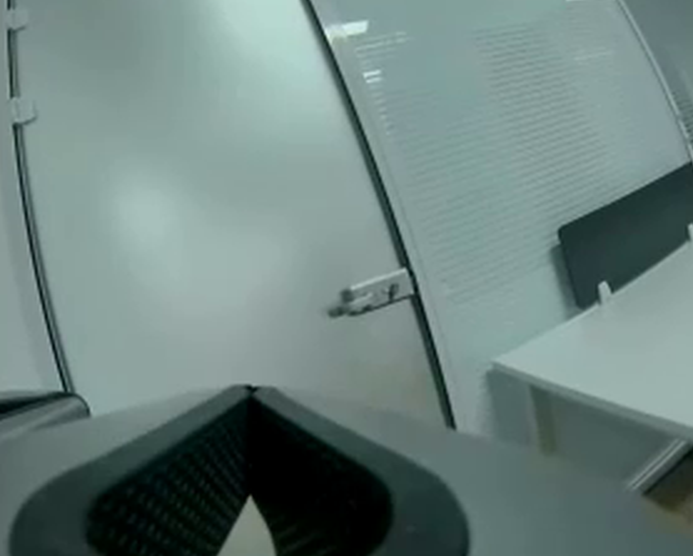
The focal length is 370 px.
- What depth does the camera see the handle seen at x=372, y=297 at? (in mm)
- 895 millimetres.
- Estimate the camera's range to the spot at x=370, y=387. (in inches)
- Somewhere near 36 inches.
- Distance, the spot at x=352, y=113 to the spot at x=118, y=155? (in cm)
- About 60 centimetres, straight-line.
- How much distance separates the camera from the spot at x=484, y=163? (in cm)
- It's roughly 96 centimetres from the lens.
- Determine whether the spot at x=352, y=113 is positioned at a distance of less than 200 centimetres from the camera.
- Yes.
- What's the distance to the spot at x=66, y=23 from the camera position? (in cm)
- About 70 centimetres from the camera.
